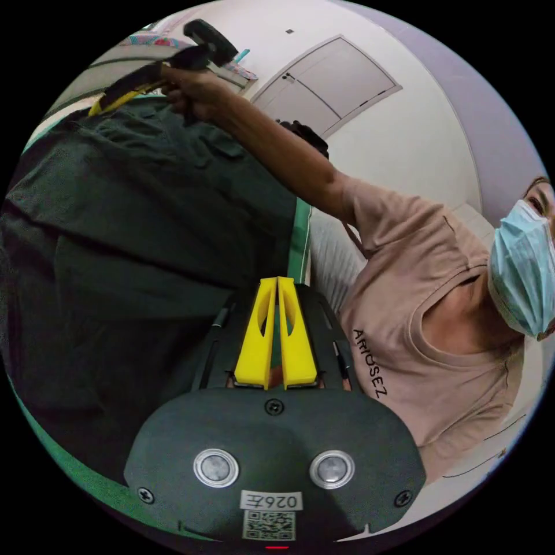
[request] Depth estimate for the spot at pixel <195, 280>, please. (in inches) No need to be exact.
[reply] It's 6 in away.
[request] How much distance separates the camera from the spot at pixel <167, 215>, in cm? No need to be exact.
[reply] I'd estimate 14 cm.
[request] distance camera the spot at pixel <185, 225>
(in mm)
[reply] Around 152 mm.
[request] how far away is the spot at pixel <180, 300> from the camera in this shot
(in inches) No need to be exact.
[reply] I'd estimate 5 in.
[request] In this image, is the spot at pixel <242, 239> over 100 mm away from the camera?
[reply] yes
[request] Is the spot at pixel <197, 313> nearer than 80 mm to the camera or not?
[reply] no
